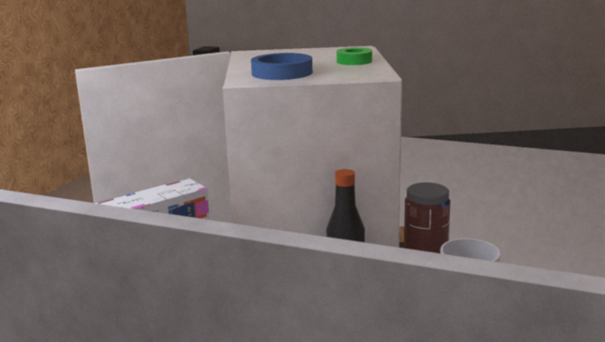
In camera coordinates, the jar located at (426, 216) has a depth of 117 cm.
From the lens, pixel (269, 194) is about 111 cm away.
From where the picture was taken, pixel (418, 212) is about 117 cm away.
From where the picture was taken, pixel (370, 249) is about 45 cm away.
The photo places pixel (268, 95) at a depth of 106 cm.
